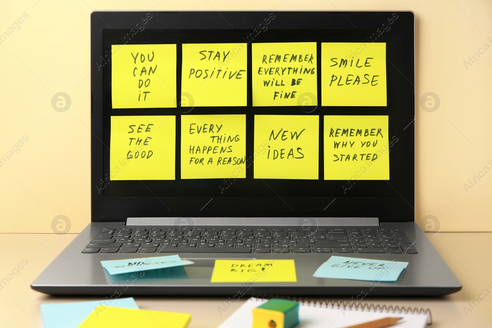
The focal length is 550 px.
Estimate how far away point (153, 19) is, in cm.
66.9
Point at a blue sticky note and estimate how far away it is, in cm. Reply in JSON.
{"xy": [361, 269], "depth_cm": 48.8}
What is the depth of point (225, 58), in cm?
66.7
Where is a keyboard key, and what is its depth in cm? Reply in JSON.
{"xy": [205, 250], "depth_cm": 54.4}
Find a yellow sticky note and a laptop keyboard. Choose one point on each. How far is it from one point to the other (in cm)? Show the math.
Yellow sticky note: pixel (254, 270), depth: about 48.7 cm
Laptop keyboard: pixel (252, 242), depth: about 56.9 cm
Difference in the image plane: about 1.4 cm
Depth difference = 56.9 - 48.7 = 8.2 cm
Straight-line distance = sqrt(difference in the image plane^2 + depth difference^2) = sqrt(1.4^2 + 8.2^2) = 8.3 cm
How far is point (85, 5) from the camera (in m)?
0.691
